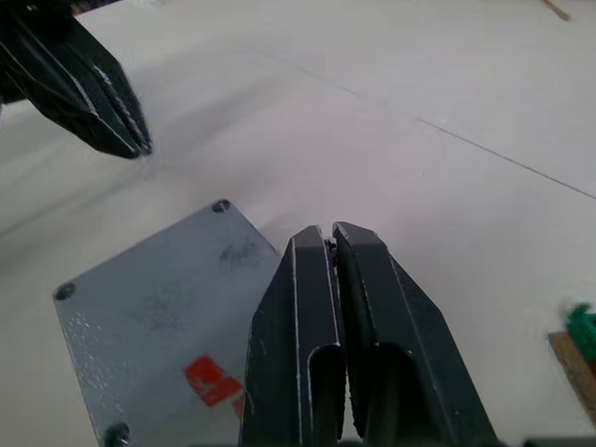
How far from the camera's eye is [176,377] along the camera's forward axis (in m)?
0.109

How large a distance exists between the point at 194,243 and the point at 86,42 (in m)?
0.079

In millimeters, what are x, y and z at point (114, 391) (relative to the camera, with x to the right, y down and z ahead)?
(-51, 47, 108)

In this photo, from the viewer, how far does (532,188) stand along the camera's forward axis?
238 mm

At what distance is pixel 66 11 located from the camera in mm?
140

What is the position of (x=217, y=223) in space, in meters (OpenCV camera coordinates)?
(-0.031, 0.000, 0.149)

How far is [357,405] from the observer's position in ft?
0.221

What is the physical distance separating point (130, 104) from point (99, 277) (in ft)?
0.211

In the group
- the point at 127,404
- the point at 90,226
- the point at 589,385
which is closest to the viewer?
the point at 127,404

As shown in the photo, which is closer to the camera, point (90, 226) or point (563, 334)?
point (563, 334)

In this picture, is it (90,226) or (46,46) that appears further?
(90,226)

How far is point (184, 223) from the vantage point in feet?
0.491

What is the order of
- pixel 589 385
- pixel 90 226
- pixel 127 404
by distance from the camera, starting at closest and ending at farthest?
1. pixel 127 404
2. pixel 589 385
3. pixel 90 226

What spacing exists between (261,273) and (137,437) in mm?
58

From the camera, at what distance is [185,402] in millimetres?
104

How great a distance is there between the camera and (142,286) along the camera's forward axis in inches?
5.23

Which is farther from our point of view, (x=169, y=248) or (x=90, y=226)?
(x=90, y=226)

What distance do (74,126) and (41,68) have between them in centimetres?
2.0

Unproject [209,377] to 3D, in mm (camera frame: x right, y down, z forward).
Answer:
(-25, 43, 109)

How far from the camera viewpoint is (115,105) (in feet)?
0.440

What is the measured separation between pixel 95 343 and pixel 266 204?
0.466ft

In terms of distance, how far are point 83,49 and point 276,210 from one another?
13.3 centimetres

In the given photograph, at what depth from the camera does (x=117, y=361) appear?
0.114 metres
